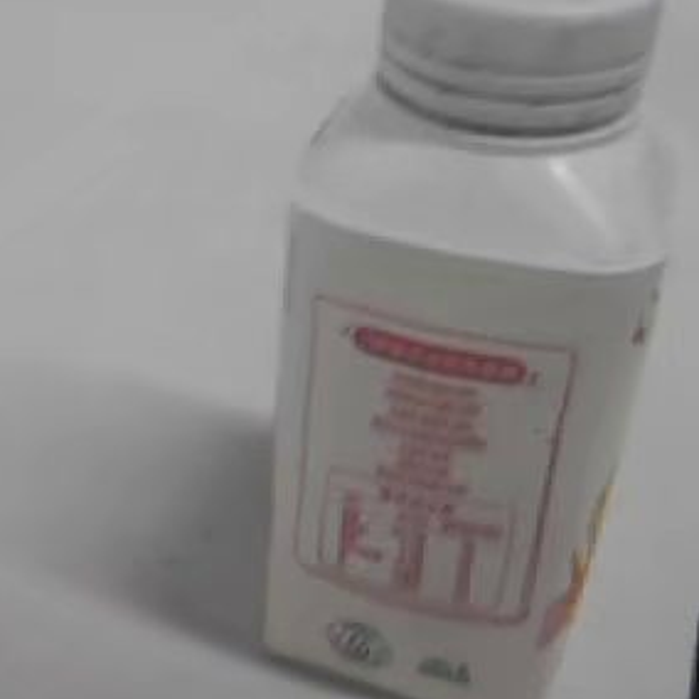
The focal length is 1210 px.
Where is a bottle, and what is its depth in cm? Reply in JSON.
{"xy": [483, 195], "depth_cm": 16.8}
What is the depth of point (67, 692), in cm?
21.4
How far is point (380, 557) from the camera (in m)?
0.199
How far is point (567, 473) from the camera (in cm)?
18.3
